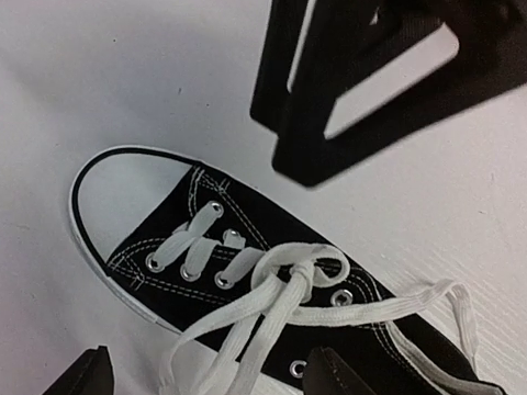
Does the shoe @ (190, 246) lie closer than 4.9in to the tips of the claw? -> Yes
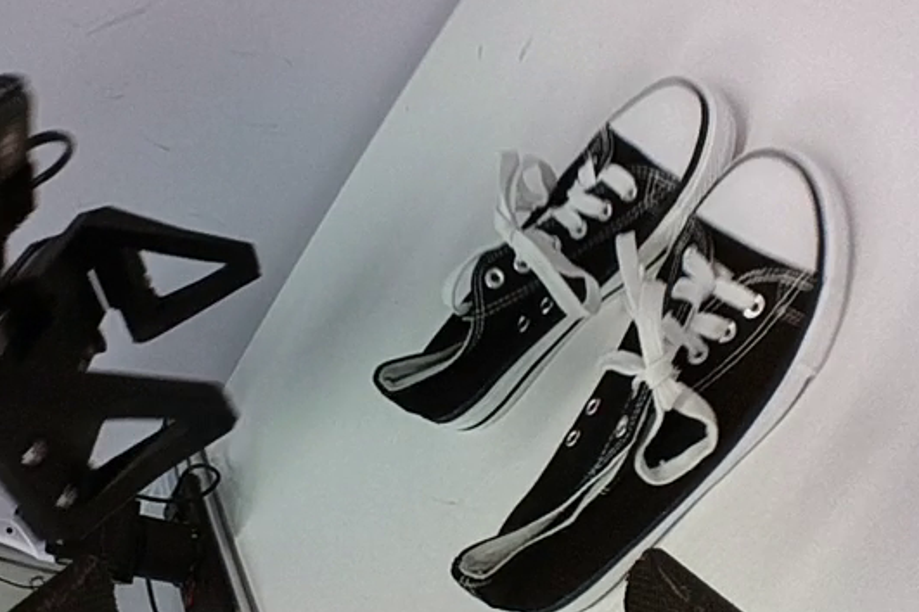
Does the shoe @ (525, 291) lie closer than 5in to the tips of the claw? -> No
